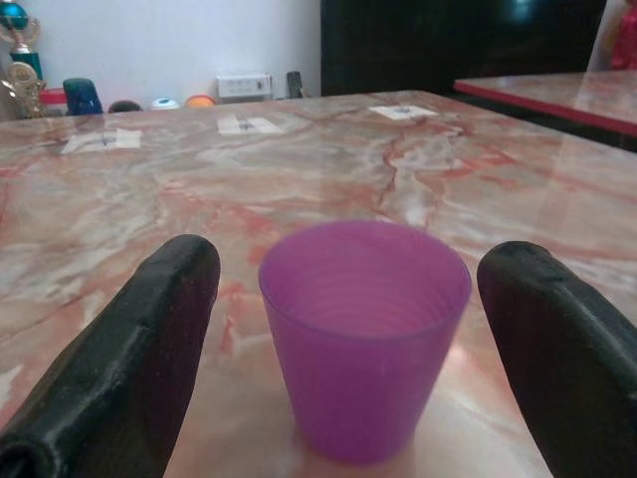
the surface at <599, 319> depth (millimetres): 66
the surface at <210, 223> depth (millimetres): 349
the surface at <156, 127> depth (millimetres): 648
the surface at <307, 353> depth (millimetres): 124
